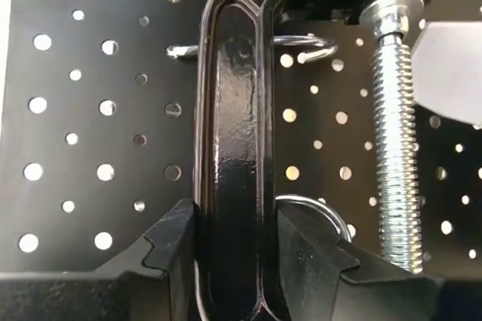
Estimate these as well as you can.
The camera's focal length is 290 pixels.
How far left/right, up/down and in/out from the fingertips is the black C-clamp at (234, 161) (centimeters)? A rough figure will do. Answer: left 0 cm, up 2 cm, back 0 cm
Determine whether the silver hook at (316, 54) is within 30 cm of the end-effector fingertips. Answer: yes
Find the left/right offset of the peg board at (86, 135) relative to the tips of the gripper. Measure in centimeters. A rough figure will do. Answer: left 7 cm
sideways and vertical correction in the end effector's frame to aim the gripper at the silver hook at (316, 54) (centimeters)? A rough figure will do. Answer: right 5 cm, up 6 cm
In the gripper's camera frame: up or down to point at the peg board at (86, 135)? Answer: up
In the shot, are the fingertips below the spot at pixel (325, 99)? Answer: yes
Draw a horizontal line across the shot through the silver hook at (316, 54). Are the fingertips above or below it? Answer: below
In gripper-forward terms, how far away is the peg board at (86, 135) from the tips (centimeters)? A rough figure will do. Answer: 4 cm
